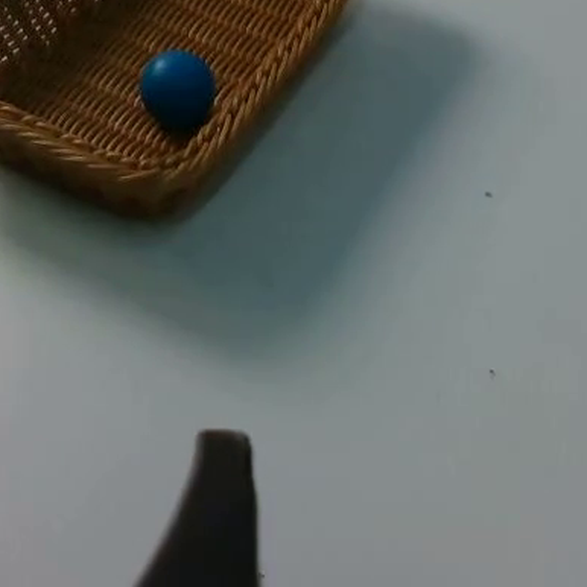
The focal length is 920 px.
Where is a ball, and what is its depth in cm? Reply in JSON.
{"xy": [177, 88], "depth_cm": 53.5}
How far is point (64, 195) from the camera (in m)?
0.527
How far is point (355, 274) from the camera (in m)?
0.490
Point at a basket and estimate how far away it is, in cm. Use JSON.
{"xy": [20, 131], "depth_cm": 48.2}
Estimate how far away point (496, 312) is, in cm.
47.4
